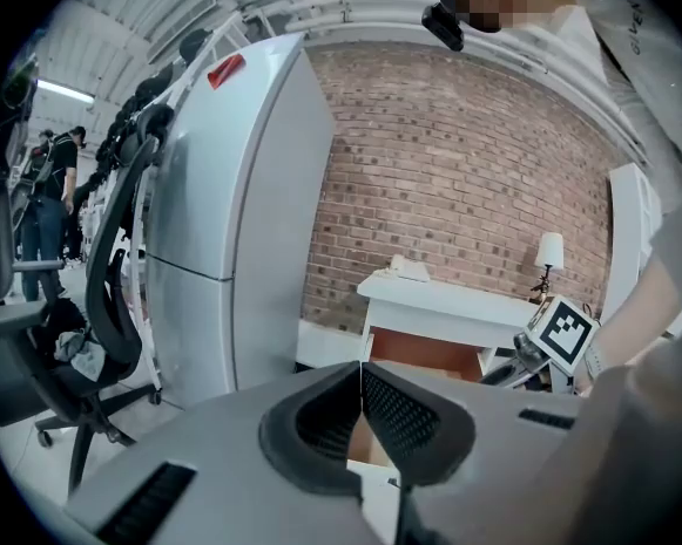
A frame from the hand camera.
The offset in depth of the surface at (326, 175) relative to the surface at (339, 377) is 826 millimetres.
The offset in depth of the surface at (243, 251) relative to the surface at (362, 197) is -413 millimetres.
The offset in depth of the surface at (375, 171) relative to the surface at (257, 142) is 456 millimetres.
